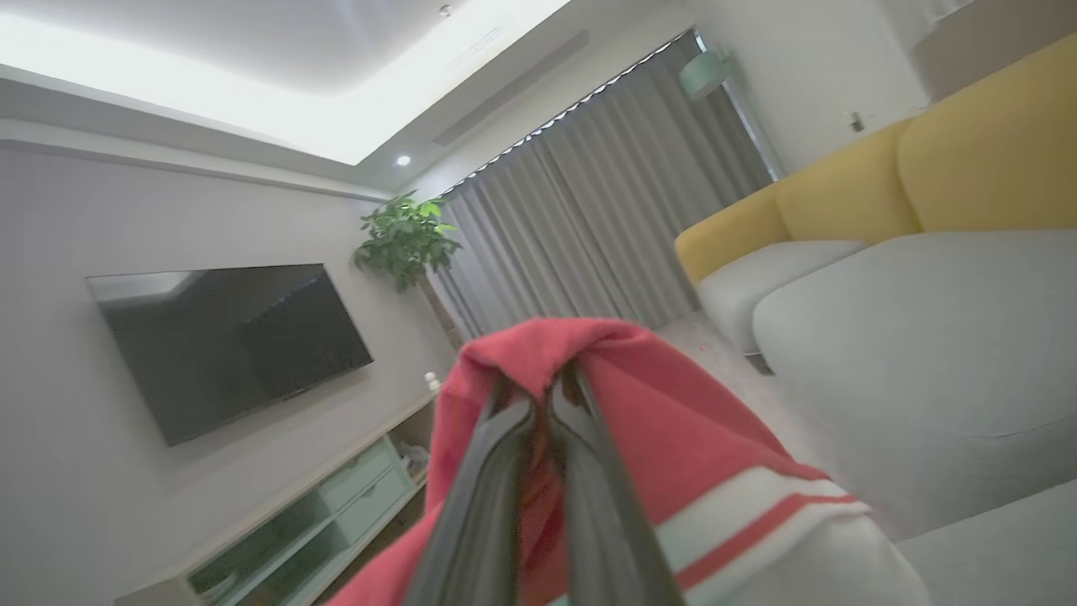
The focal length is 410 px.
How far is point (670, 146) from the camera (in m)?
3.37
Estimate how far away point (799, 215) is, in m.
2.15
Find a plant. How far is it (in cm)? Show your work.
Position in the image: (409, 247)
Opposite edges: (357, 266), (440, 221)
Apparent size = sqrt((440 - 357)^2 + (266 - 221)^2) = 94 px
Physical size: about 72.9 cm
Distance from the camera = focal length * physical size / apparent size = 410 * 72.9 / 94 = 318.0 cm
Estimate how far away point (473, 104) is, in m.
3.25
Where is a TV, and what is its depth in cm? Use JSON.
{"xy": [233, 337], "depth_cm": 187.6}
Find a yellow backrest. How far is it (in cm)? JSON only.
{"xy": [989, 146], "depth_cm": 90.5}
